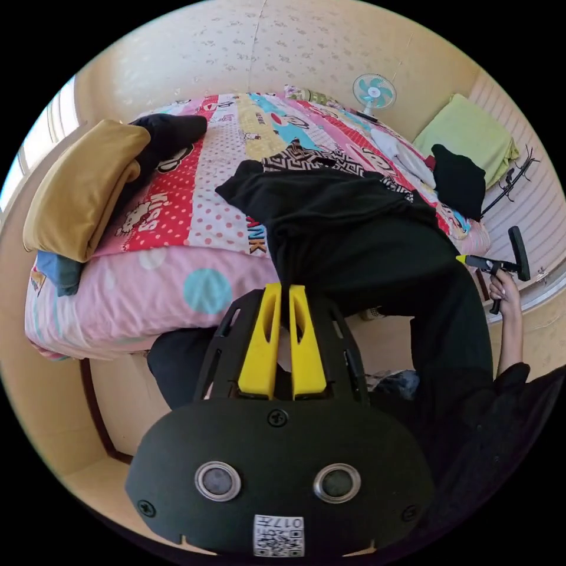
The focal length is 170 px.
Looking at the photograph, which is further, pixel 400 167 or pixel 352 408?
pixel 400 167

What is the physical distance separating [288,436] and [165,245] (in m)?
0.264

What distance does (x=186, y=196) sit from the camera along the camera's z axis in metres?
0.242

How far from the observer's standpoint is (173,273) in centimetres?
20.1

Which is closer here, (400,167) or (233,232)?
(233,232)

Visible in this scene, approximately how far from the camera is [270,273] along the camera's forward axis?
23.1cm

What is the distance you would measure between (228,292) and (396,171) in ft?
2.376

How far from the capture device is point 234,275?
22.0cm

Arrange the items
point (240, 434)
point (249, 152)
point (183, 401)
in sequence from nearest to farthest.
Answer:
point (240, 434), point (183, 401), point (249, 152)

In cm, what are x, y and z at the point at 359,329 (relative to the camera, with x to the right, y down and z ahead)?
(43.6, 24.0, 91.4)

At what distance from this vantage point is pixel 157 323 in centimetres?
20.6

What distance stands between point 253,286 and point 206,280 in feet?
0.220

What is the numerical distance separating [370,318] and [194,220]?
972 mm

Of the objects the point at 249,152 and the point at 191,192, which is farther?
the point at 249,152

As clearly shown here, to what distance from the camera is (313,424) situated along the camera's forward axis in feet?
0.144

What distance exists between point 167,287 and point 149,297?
0.115 ft

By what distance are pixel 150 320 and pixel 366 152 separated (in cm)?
84.3

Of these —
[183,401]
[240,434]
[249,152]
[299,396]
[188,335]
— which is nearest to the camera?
[240,434]

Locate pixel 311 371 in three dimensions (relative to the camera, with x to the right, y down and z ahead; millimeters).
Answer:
(11, 36, 68)

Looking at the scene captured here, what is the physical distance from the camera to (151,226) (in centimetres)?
20.8

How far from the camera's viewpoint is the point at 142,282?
18.9cm

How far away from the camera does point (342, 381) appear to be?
0.205 feet

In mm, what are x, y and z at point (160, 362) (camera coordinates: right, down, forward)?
(-188, 110, 194)
